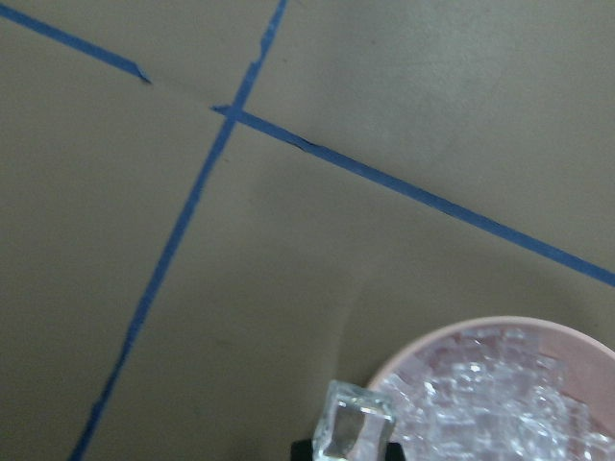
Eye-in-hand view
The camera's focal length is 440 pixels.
I want to know how far the spot at pixel 285,185 is from the camera.
0.362 m from the camera.
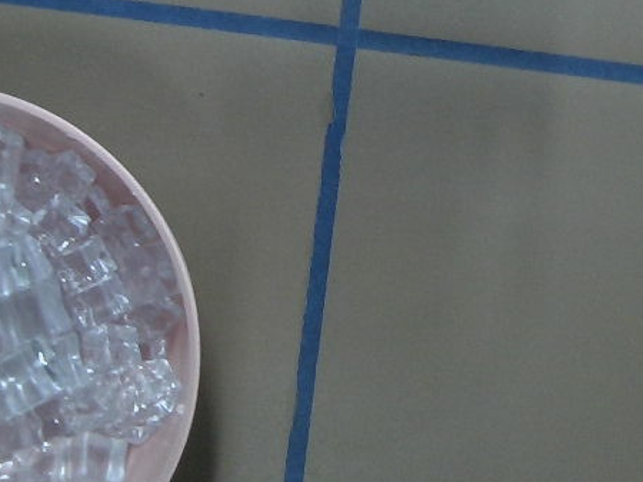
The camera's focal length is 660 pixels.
I want to know how far the spot at pixel 119,368 is from the camera.
0.299 m from the camera.
